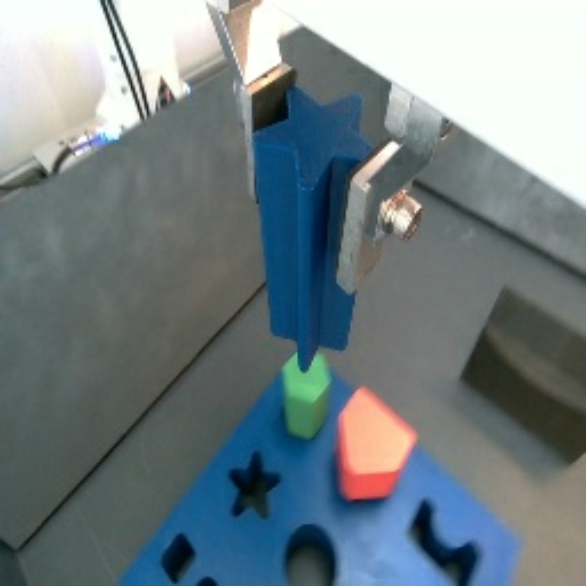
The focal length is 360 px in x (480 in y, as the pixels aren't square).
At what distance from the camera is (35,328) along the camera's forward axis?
13.56 inches

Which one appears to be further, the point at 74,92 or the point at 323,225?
the point at 74,92

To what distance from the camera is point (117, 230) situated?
15.43 inches

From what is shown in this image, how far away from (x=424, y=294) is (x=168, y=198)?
1.127 feet

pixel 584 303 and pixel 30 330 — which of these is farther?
pixel 584 303

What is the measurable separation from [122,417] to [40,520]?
0.097m

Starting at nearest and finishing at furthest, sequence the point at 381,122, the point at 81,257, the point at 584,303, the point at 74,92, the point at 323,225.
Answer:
the point at 323,225
the point at 81,257
the point at 584,303
the point at 381,122
the point at 74,92

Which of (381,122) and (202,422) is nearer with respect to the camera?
(202,422)

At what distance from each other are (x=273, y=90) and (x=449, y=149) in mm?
530

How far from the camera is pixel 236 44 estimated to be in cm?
12.3

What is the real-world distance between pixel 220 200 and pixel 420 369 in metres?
0.293

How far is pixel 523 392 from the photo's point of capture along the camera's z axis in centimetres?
36.5

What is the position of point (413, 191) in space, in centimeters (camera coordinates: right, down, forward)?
(21.3, -13.2, 60.0)

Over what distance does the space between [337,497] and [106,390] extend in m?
0.252

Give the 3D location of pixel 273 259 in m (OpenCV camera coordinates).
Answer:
(-0.005, -0.011, 0.151)

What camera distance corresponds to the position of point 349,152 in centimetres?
12.8

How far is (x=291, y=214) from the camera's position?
0.136 m

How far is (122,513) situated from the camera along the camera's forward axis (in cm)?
35.0

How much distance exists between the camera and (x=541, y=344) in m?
0.419

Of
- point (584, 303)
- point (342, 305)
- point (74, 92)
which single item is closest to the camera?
point (342, 305)

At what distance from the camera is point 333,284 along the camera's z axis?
16.1cm

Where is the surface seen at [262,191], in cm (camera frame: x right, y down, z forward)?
(-0.9, -3.0, 13.6)

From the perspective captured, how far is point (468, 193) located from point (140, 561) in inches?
22.24
